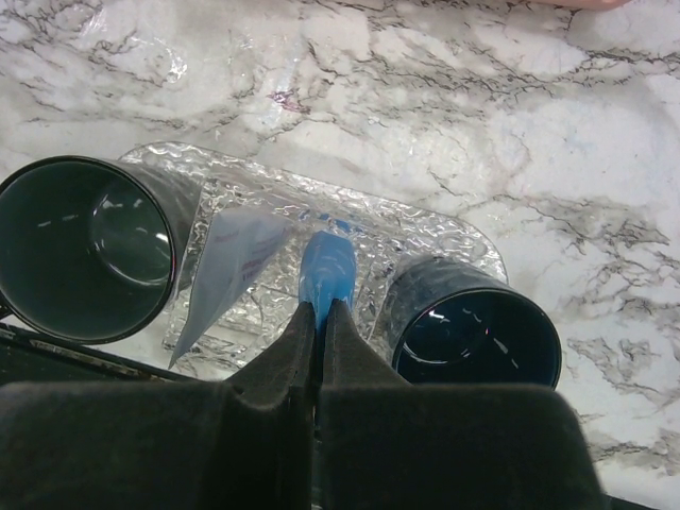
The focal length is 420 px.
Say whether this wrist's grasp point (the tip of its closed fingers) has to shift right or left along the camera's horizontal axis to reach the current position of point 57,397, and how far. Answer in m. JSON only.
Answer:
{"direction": "left", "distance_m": 0.018}

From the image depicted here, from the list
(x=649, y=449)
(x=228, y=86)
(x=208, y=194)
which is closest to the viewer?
(x=208, y=194)

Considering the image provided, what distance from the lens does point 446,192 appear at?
0.286 m

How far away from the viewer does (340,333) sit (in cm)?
11.0

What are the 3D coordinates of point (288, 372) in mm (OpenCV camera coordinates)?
(-11, 23, 85)

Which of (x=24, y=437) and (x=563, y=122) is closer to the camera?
(x=24, y=437)

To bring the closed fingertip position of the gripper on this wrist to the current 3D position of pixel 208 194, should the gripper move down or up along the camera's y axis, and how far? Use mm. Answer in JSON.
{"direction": "up", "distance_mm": 49}

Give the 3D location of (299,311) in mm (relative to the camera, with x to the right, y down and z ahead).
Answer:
(-14, 17, 132)

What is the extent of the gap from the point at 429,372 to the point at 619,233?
0.170m

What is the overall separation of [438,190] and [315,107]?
99 mm

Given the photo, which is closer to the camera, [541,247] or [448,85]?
[448,85]

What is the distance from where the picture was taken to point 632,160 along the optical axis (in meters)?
0.286

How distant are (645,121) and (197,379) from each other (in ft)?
1.200

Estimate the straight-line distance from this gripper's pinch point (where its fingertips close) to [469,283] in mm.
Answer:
97

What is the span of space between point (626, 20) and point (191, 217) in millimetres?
298

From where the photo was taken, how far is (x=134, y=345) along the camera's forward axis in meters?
0.300

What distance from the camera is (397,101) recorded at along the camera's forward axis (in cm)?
27.2

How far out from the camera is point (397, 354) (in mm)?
212

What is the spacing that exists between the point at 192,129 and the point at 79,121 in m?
0.073

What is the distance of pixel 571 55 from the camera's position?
0.270 metres

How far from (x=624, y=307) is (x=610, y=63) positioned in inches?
6.83

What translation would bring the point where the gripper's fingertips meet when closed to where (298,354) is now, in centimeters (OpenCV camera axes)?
(-0.5, 0.3, -5.4)

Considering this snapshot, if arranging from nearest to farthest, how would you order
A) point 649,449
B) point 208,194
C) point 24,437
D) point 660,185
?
1. point 24,437
2. point 208,194
3. point 660,185
4. point 649,449

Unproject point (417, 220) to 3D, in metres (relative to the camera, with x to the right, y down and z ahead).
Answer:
(0.051, -0.026, 0.288)

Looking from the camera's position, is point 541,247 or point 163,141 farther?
point 541,247

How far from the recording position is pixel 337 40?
0.262 metres

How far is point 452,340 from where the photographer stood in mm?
297
